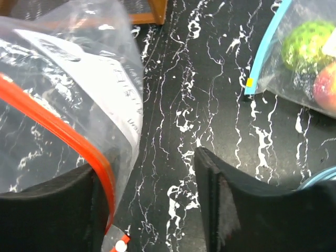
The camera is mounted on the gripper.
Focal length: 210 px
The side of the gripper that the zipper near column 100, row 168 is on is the left.
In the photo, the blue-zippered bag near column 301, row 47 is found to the right of the gripper.
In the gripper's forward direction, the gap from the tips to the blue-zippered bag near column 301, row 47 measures 0.18 m.
